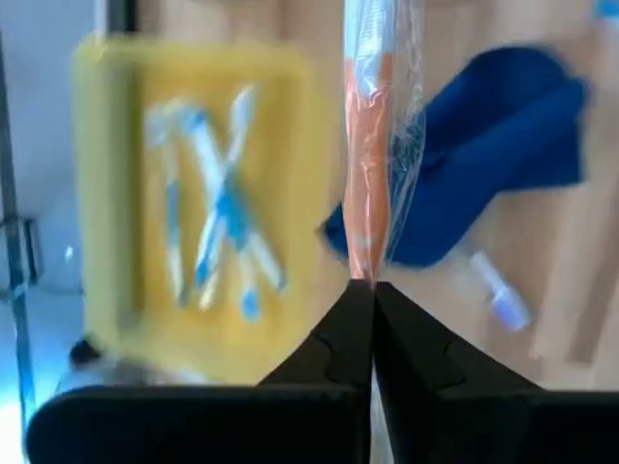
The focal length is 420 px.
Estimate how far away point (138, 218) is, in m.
0.391
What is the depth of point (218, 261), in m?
0.375
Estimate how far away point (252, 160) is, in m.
0.348
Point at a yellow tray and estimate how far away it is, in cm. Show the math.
Position in the image: (133, 72)
Edges: (205, 48), (205, 374)
Size in pixels = 374 − 48 = 326 px
Physical size ≈ 25.7 cm
Depth = focal length × physical size ÷ size in pixels = 420 × 25.7 ÷ 326 = 33.1 cm
